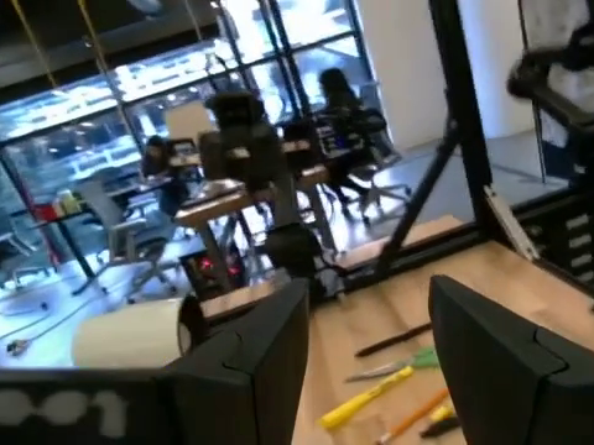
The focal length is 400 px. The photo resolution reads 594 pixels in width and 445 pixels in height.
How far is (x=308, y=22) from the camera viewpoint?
170.30 inches

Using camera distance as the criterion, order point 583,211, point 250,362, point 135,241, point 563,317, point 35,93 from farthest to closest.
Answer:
1. point 35,93
2. point 135,241
3. point 583,211
4. point 563,317
5. point 250,362

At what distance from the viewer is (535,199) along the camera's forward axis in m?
0.766

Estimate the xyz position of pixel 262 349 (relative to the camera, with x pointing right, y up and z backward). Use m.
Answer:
(-0.005, -0.021, -0.066)

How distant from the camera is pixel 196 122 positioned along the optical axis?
7.904ft

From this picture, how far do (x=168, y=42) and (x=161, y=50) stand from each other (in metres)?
0.108

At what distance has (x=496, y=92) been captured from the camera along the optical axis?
415.1cm

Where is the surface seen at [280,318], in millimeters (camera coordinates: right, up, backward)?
(-3, -19, -79)

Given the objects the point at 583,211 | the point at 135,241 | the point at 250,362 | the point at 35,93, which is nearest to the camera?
the point at 250,362

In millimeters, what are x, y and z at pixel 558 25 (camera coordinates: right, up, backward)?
(1931, 1460, -2767)

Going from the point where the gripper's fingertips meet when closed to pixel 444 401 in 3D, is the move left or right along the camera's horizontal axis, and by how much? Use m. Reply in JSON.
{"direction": "right", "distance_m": 0.147}

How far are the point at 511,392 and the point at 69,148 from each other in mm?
5071

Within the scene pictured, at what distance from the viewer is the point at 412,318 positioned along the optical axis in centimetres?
60.6

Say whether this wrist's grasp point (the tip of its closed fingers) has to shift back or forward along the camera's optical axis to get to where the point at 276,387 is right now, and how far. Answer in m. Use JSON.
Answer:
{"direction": "back", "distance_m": 0.038}

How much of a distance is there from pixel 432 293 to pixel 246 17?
4.525 m

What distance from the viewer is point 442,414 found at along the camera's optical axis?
16.34 inches

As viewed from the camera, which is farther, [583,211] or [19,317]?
[19,317]

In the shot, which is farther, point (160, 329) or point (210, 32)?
point (210, 32)

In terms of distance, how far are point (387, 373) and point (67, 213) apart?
4801mm

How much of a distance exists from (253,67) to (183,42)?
75.1cm

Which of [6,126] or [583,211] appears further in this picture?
[6,126]

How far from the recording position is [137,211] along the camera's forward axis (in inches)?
155.55

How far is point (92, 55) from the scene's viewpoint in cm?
428.6

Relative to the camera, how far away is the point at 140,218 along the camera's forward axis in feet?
12.709

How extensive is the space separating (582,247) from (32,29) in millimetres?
5102

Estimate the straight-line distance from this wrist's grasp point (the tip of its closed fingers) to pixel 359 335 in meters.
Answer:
0.536

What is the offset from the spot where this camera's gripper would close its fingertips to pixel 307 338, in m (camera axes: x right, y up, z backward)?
(-0.018, -0.009, 0.008)
